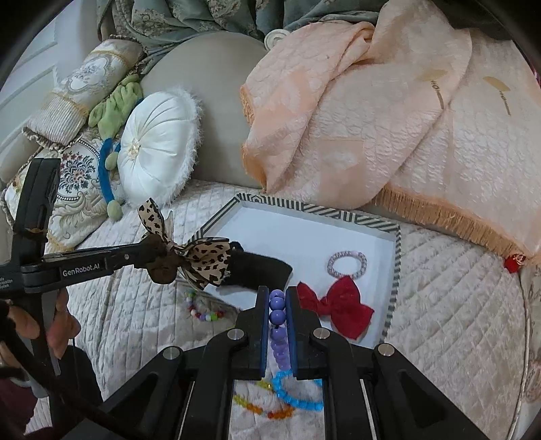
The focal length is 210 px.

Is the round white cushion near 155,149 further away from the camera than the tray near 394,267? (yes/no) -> Yes.
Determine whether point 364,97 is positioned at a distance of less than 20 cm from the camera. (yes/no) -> No.
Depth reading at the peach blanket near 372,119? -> About 28.1 cm.
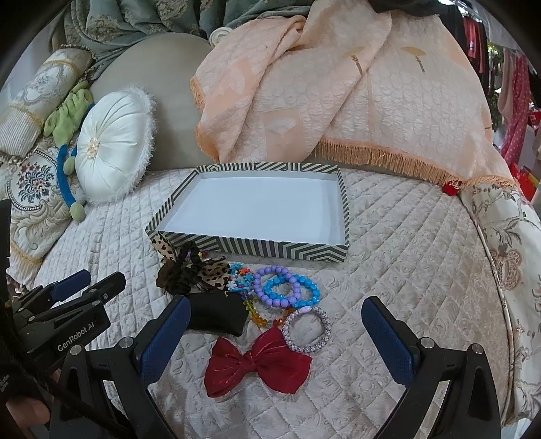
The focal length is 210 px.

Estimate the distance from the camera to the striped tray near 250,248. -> About 28.9 cm.
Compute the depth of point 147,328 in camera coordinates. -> About 7.4 cm.
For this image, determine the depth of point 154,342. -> About 6.7 cm.
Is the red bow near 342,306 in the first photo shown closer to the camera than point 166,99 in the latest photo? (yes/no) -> Yes.
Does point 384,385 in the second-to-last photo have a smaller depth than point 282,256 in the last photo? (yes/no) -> Yes.
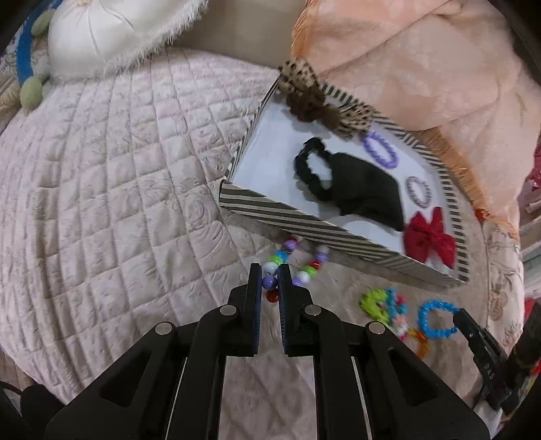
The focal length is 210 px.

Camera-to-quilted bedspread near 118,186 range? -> About 14.9 cm.
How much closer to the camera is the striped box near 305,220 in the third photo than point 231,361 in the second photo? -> 4.5 cm.
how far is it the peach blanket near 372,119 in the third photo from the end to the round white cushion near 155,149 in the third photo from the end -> About 50.3 cm.
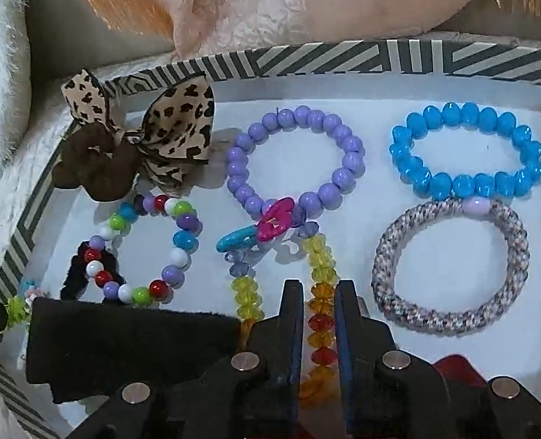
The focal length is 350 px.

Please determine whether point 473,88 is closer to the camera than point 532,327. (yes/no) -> No.
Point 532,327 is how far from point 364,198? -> About 8.8 cm.
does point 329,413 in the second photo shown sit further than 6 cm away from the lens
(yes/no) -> Yes.
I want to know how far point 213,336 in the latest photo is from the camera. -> About 12.7 cm.
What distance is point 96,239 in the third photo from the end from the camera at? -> About 37.9 cm.
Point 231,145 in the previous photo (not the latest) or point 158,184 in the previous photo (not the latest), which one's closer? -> Point 158,184 in the previous photo (not the latest).
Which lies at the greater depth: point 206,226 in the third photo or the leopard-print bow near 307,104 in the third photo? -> The leopard-print bow near 307,104 in the third photo.
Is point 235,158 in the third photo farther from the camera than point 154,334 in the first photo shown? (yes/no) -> No.
